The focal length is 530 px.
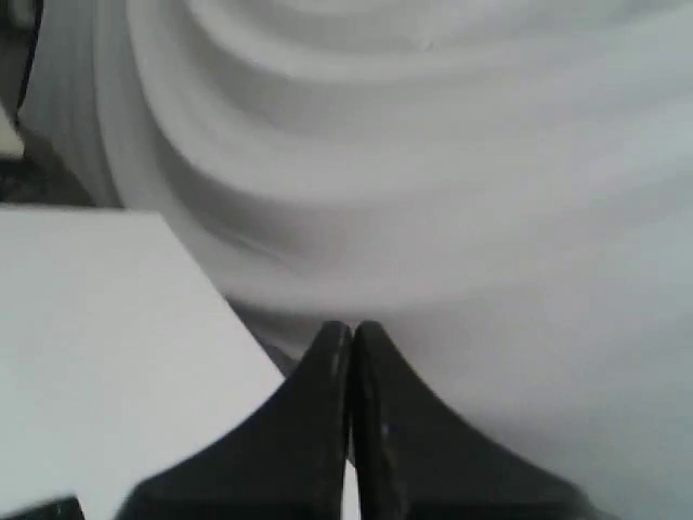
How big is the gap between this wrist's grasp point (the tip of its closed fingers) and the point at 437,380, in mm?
739

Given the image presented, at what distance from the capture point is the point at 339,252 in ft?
2.742

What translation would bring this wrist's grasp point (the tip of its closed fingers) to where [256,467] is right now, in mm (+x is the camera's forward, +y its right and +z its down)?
(-61, -11, -8)

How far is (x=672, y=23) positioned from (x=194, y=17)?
29.10 inches

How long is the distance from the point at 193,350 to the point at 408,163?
1.334 ft

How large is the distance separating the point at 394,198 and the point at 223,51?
1.330ft

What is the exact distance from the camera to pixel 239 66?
90.4 cm

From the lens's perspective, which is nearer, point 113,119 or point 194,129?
point 194,129

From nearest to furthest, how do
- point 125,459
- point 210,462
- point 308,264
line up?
point 210,462 < point 125,459 < point 308,264

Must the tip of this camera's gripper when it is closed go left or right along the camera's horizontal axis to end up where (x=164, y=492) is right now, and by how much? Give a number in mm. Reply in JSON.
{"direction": "left", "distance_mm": 19}

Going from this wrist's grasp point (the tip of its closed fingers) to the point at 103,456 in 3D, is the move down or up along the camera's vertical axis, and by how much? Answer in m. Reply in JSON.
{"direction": "down", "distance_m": 0.192}

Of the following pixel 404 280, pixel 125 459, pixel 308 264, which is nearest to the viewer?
pixel 125 459

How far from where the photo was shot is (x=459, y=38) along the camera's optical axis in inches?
29.28

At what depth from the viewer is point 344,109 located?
0.823 meters

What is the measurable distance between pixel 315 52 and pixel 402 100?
0.562 ft

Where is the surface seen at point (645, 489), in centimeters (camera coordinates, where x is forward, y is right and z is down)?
(69.1, 38.6, 32.1)

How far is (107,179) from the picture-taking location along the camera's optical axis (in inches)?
44.92

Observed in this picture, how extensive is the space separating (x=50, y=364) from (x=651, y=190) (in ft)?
2.467

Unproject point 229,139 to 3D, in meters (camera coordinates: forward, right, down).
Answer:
(0.938, -0.205, -0.176)

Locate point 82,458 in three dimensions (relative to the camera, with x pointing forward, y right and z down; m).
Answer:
(0.549, -0.268, 0.223)

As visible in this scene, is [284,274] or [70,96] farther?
[70,96]

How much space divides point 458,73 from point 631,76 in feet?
0.701

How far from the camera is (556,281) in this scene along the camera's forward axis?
72.8 cm

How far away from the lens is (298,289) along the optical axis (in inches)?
34.51

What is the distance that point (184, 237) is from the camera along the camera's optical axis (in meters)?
0.976

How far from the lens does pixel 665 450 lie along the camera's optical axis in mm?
675
